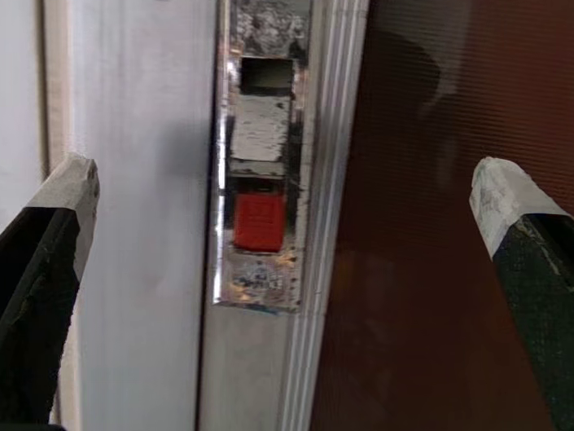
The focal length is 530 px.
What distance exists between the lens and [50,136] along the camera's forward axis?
0.343 m

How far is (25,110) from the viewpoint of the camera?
352mm

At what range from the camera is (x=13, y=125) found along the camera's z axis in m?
0.356

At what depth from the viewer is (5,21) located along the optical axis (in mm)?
331

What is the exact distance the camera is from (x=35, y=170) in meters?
0.366

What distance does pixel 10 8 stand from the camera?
0.328m
